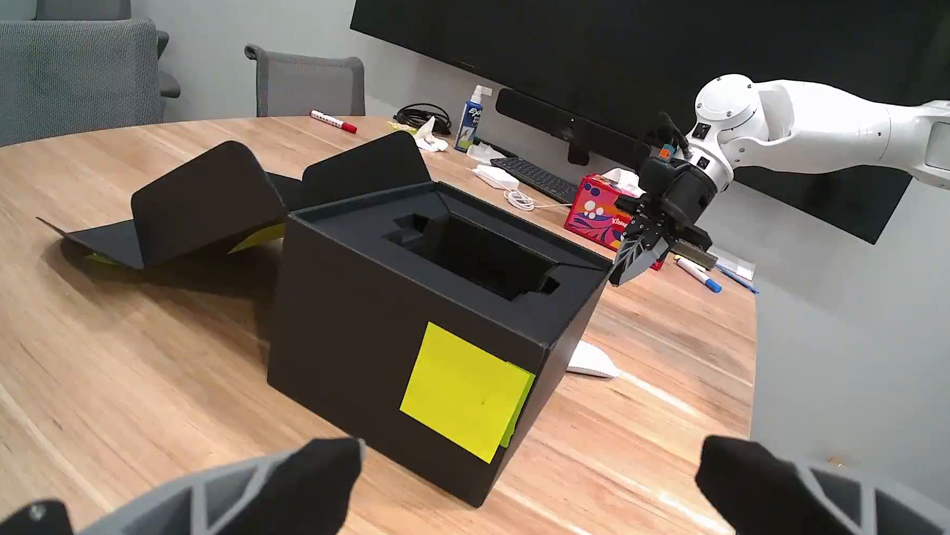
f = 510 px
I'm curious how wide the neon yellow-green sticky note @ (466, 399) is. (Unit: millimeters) 81 mm
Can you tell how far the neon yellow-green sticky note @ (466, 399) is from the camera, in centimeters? 34.9 cm
